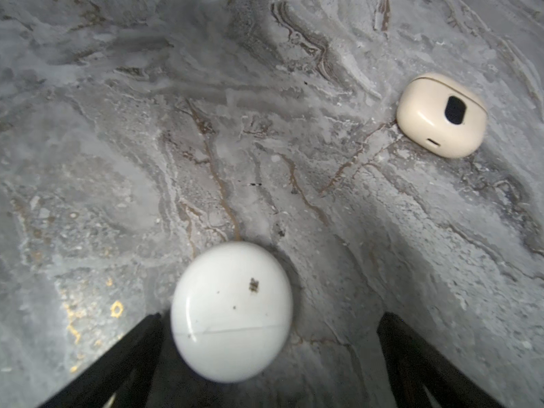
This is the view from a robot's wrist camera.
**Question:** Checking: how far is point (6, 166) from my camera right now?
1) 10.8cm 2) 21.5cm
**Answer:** 1) 10.8cm

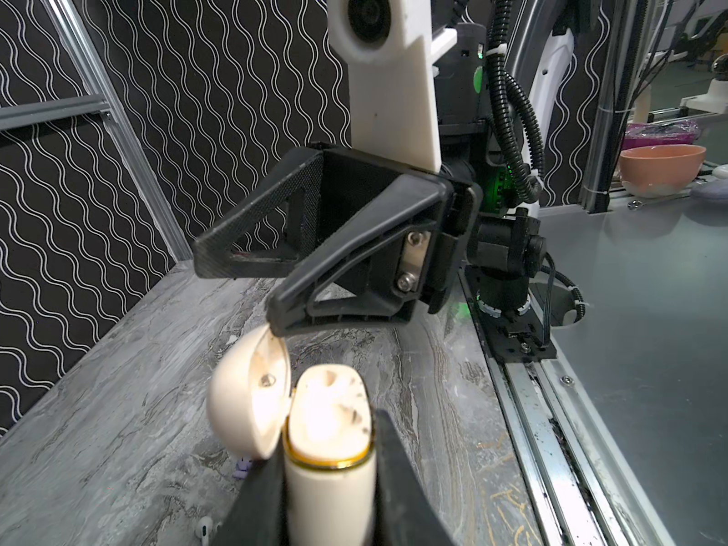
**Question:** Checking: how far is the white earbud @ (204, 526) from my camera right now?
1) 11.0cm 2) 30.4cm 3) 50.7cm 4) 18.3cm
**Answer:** 2) 30.4cm

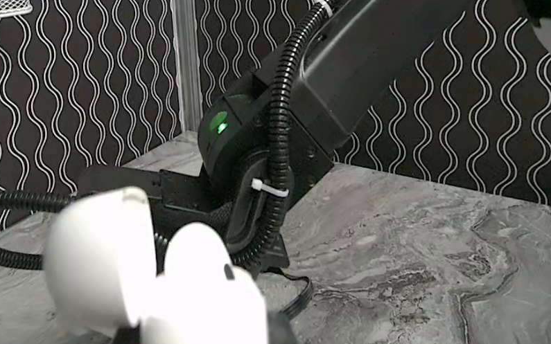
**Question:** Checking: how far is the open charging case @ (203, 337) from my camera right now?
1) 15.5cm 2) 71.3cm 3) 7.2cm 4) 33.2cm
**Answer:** 3) 7.2cm

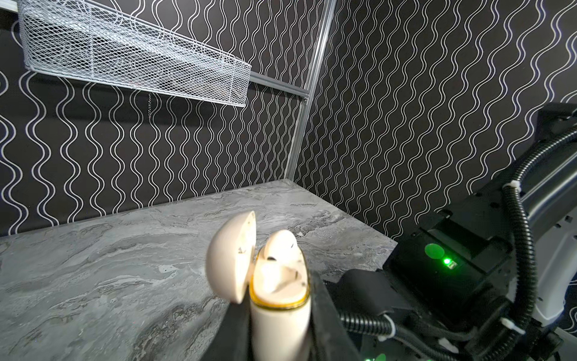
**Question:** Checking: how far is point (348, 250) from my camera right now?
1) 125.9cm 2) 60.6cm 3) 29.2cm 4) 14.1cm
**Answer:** 2) 60.6cm

